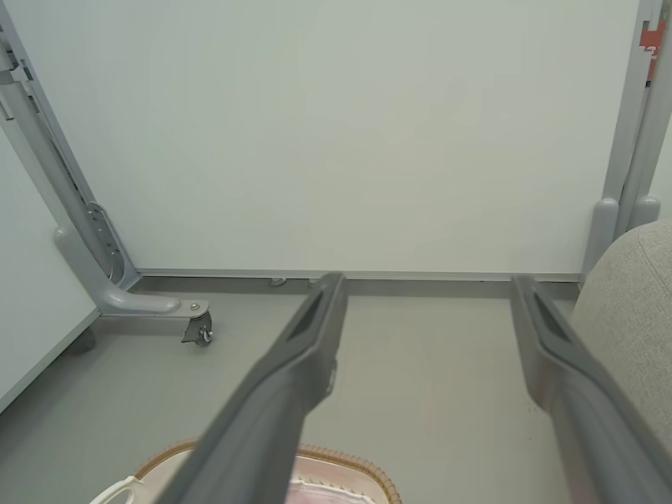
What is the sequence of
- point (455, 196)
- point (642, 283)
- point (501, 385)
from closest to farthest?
point (642, 283)
point (501, 385)
point (455, 196)

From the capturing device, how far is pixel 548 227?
67.9 centimetres

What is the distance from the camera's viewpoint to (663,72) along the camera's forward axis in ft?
1.683

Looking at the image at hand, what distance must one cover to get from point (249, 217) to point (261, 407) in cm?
77.8

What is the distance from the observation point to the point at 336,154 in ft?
2.346

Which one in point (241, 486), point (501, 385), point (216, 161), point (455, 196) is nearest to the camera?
point (241, 486)

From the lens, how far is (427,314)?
2.638 feet

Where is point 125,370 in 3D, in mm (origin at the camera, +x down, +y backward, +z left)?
(221, -841, 388)

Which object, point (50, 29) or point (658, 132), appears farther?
point (50, 29)

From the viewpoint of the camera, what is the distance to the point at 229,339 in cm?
85.9

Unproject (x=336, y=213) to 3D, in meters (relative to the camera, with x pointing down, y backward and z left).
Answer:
(-0.073, -0.779, -0.002)

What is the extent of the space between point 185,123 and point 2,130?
25.7cm

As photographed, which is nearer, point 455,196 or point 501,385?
point 501,385

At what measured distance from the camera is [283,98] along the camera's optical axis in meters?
0.689

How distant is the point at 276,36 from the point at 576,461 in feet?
2.270

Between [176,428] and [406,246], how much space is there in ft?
1.608

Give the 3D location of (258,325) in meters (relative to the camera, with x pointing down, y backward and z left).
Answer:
(0.150, -0.872, 0.153)

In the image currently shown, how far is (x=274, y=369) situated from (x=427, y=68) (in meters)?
0.617

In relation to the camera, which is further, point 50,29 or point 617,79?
point 50,29

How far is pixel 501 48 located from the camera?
55.9 cm

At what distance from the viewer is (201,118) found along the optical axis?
745 millimetres

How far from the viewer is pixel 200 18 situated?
653 millimetres

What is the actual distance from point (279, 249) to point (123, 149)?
0.328 metres
